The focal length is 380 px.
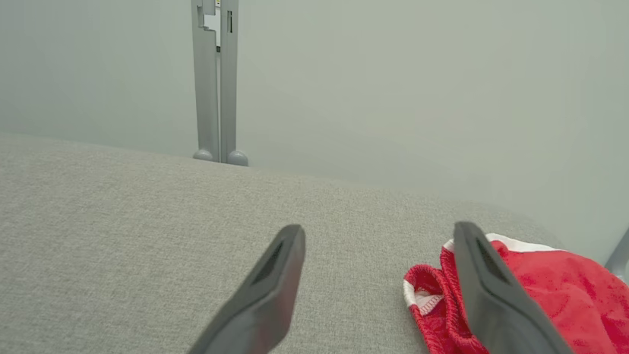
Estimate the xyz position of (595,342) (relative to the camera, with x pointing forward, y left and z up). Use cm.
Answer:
(21.5, -18.4, -10.9)

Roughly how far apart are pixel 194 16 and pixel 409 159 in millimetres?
477

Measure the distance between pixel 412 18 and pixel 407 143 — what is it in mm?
234

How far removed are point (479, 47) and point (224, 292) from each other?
0.63 meters

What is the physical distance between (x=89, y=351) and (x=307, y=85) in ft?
1.95

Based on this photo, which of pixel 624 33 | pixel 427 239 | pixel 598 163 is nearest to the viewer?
pixel 427 239

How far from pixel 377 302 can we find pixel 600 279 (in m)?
0.19

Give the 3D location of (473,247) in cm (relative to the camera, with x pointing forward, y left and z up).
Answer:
(8.8, -4.0, -1.8)

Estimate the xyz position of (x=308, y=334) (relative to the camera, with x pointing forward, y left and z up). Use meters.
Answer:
(0.242, 0.004, -0.104)

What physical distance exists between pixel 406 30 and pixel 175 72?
1.407ft

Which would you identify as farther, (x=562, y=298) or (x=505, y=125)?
(x=505, y=125)

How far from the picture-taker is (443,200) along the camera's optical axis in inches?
17.84

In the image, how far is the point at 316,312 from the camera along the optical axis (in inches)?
10.23

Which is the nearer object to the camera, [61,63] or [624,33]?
[624,33]

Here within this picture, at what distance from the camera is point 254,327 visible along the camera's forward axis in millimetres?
74

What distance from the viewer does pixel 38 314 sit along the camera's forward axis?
0.24 m

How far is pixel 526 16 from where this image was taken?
63.7 cm

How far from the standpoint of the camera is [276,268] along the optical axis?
0.09m

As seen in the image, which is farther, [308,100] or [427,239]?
[308,100]

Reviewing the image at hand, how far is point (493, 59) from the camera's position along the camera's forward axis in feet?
2.21

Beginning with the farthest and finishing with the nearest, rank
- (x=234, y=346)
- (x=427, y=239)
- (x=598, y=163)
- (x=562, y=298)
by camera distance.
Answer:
(x=598, y=163) > (x=427, y=239) > (x=562, y=298) > (x=234, y=346)

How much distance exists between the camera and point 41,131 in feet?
2.68

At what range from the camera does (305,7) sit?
0.68 meters
